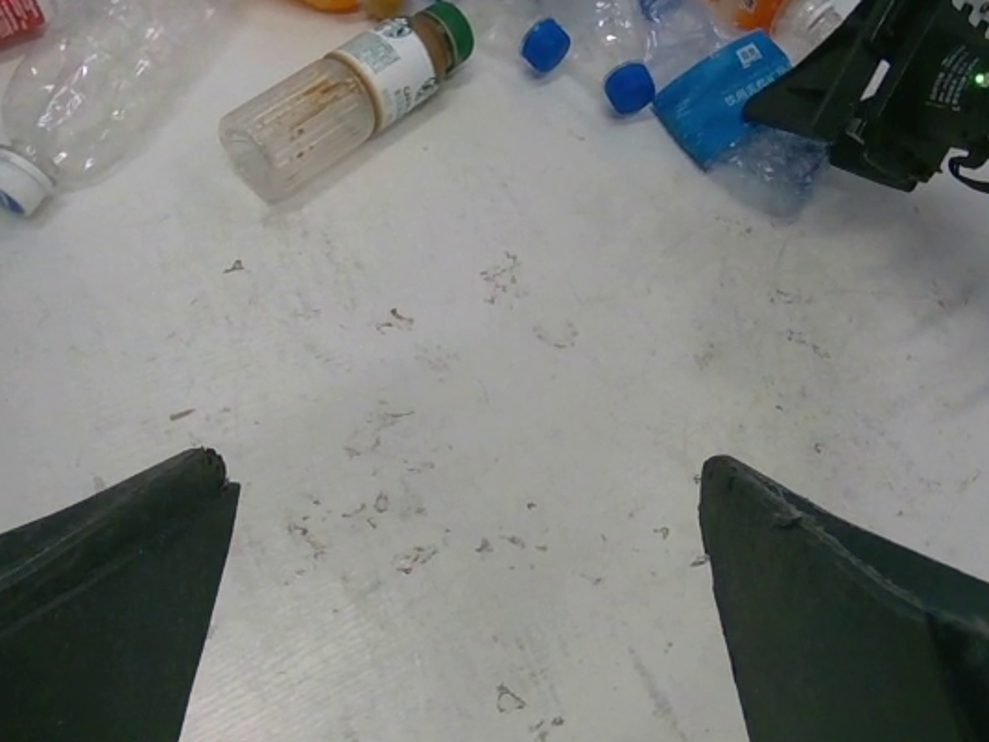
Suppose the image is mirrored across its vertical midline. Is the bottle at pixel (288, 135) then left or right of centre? Right.
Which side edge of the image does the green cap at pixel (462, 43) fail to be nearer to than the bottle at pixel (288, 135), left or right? Left.
